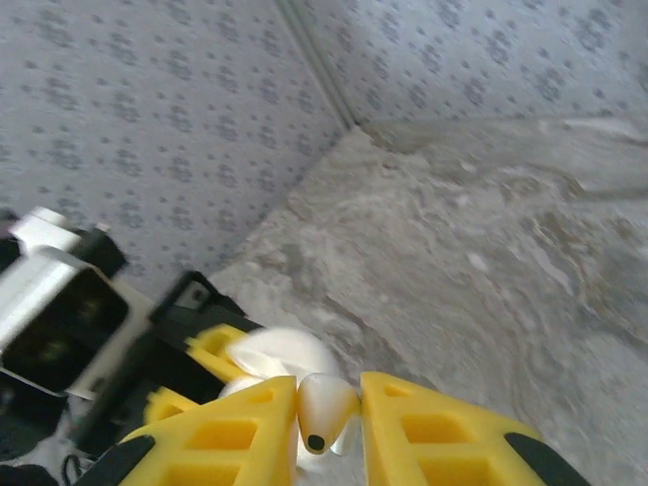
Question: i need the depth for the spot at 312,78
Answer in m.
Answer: 0.802m.

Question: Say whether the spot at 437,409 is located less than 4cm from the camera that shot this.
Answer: Nope.

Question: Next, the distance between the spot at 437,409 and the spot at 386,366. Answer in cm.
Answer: 34.9cm.

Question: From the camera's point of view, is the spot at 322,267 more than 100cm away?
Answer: Nope.

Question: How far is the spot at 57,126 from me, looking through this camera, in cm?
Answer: 56.8cm.

